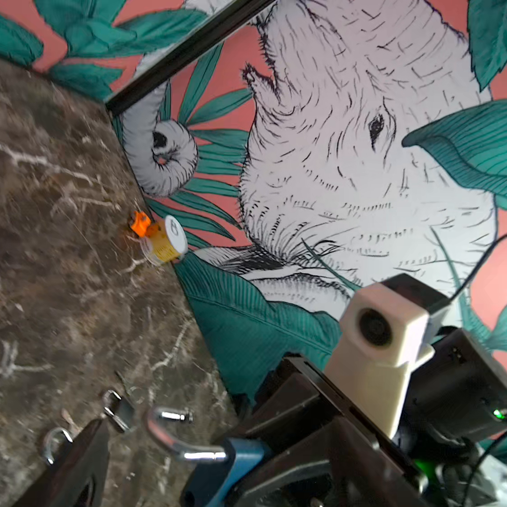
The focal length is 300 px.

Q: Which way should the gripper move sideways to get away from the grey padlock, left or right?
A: Right
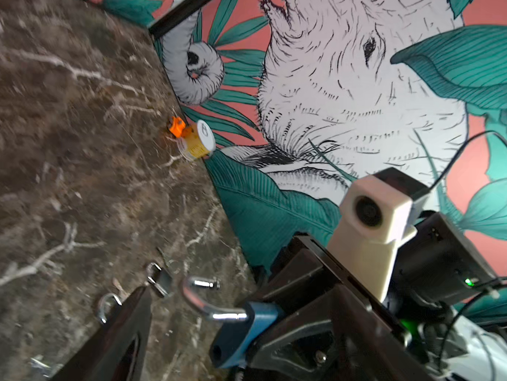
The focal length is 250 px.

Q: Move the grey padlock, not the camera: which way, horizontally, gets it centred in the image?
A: Right
